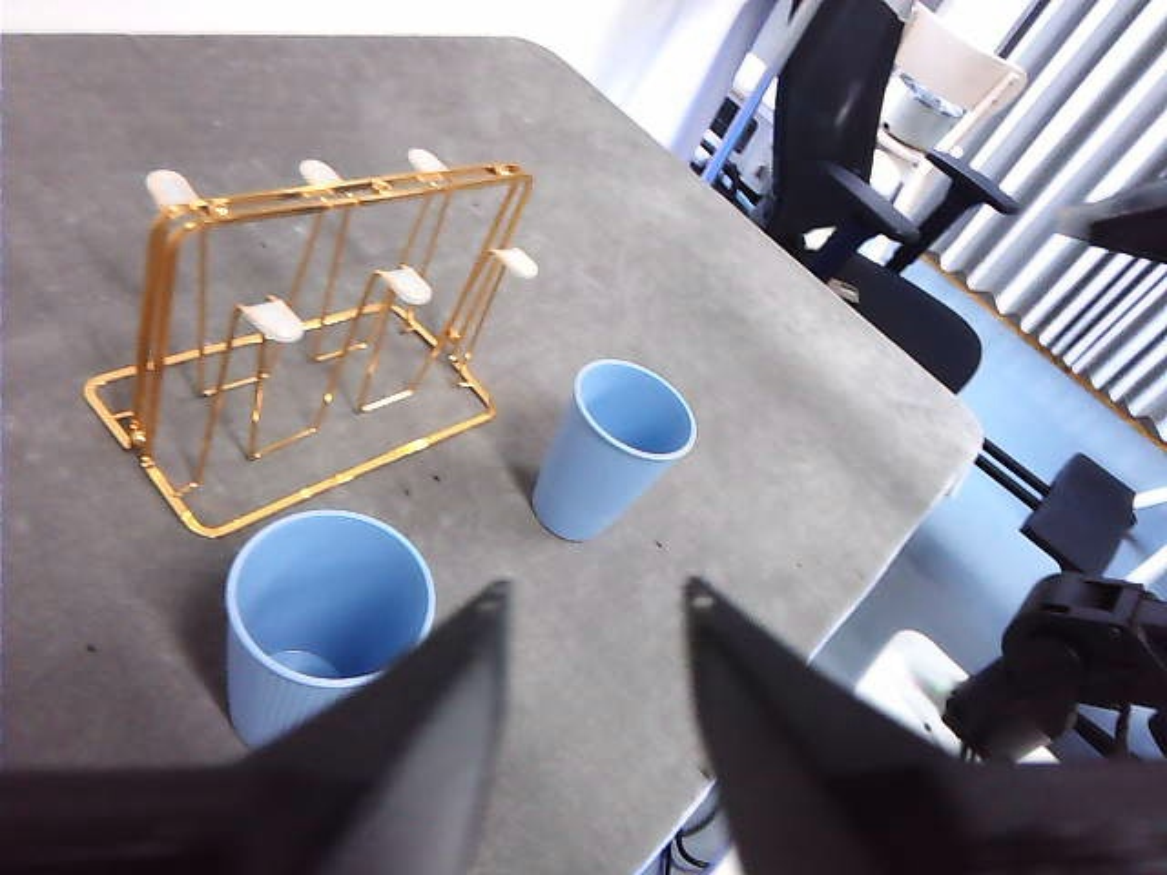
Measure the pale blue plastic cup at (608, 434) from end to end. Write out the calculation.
True span ≈ 12.3 cm
Edge pixels: (533, 506), (665, 381)
Span in the image = √((665 - 533)² + (506 - 381)²) = 182 px
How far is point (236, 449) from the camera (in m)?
0.498
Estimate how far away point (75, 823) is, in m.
0.052
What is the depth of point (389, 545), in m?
0.377
